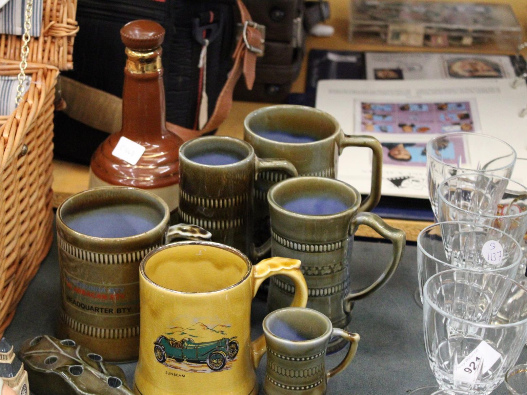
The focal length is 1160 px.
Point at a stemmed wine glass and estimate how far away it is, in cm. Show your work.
Position in the image: (464, 161)
Endpoints: (428, 188), (498, 139)
Span in pixels = √((498 − 428)² + (188 − 139)²) = 85 px
Real span ≈ 8.3 cm
Depth = focal length × real span / span in pixels = 1160 × 8.3 / 85 = 113.3 cm
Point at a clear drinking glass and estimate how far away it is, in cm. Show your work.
Position in the image: (463, 249)
Endpoints: (416, 249), (520, 250)
Span in pixels = √((520 − 416)² + (250 − 249)²) = 104 px
Real span ≈ 9.1 cm
Depth = focal length × real span / span in pixels = 1160 × 9.1 / 104 = 101.5 cm
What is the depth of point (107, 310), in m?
1.010
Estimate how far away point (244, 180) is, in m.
1.034
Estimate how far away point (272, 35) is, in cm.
143.5
